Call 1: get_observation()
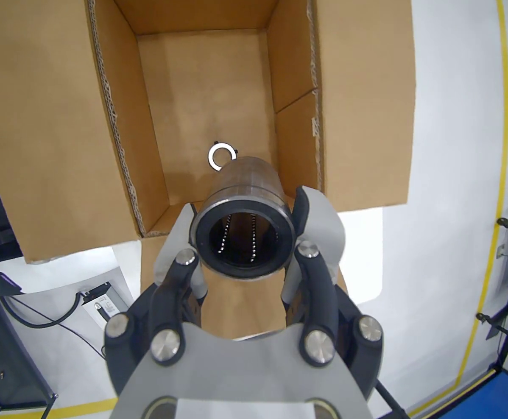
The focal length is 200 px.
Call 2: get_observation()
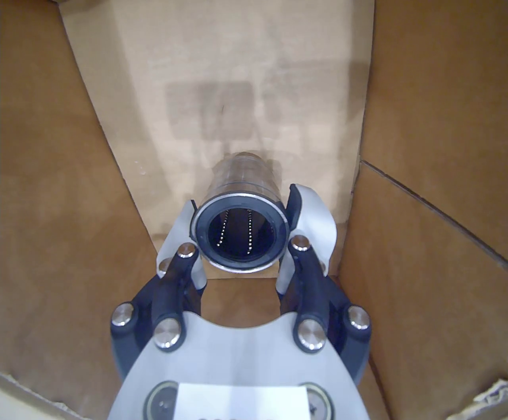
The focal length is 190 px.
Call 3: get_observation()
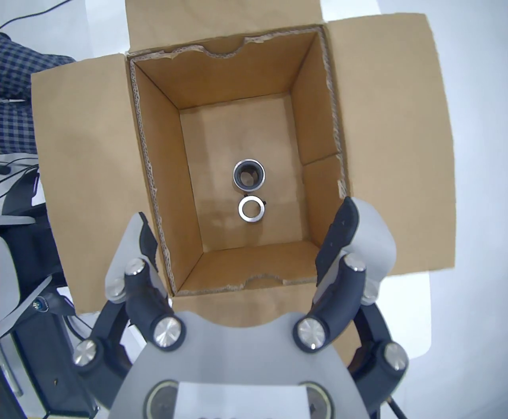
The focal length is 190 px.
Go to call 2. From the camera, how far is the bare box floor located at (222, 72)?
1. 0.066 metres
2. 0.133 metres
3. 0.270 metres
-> 2.
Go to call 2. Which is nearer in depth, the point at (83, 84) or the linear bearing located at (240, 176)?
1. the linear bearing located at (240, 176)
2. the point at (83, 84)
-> 1.
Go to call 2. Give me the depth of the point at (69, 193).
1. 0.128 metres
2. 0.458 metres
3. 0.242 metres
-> 1.
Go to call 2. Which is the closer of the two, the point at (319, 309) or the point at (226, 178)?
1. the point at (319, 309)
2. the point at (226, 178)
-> 1.
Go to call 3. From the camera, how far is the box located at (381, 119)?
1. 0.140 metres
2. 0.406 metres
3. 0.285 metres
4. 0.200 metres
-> 4.
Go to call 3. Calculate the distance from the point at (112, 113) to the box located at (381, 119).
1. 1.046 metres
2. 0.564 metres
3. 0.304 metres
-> 3.
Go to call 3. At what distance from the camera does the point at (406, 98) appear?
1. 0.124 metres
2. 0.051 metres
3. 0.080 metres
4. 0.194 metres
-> 4.
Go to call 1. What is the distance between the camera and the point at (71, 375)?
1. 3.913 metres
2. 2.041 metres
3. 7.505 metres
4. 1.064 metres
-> 4.
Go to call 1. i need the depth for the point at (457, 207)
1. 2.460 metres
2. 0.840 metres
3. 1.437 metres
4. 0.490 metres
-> 3.
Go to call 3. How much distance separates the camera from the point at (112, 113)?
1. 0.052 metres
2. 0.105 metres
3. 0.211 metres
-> 3.
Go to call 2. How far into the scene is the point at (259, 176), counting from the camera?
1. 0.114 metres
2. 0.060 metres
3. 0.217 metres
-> 1.
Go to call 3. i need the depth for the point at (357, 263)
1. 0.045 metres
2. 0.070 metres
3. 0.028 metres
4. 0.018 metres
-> 2.
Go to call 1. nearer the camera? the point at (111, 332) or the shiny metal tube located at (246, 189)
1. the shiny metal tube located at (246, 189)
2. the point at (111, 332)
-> 2.
